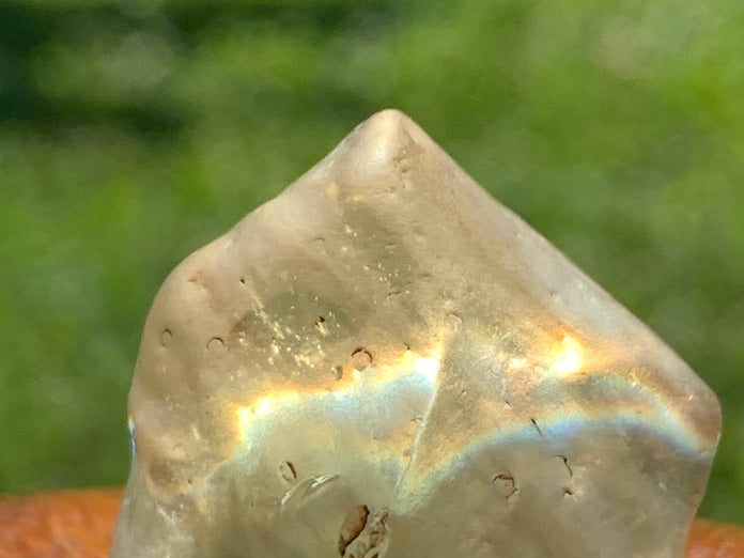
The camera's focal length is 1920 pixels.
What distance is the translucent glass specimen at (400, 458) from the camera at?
82 mm
